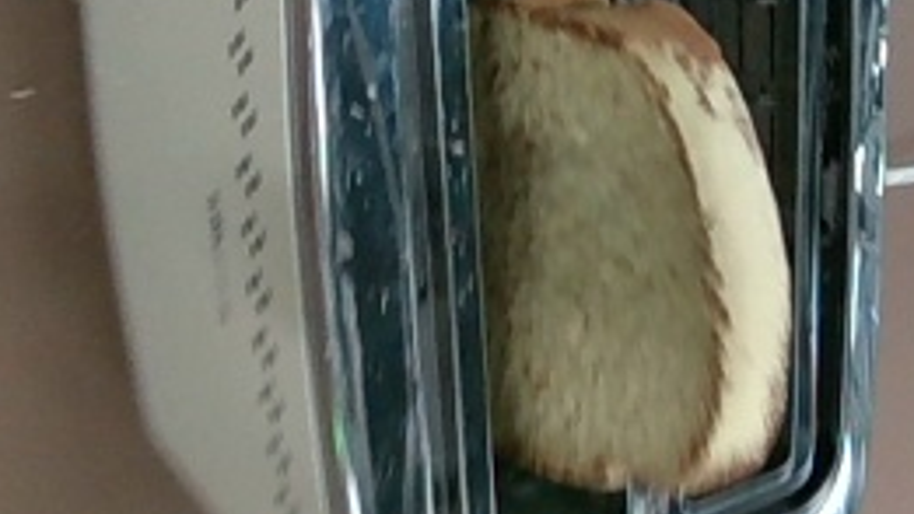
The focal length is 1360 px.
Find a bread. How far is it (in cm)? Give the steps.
Position in the image: (621, 232)
Edge pixels: (621, 0), (649, 489)
Apparent size = sqrt((649 - 621)^2 + (489 - 0)^2) = 490 px
Physical size: about 9.9 cm
Distance from the camera = focal length * physical size / apparent size = 1360 * 9.9 / 490 = 27.5 cm
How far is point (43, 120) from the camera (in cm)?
40.1
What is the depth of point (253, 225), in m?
0.285
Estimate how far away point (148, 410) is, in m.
0.422
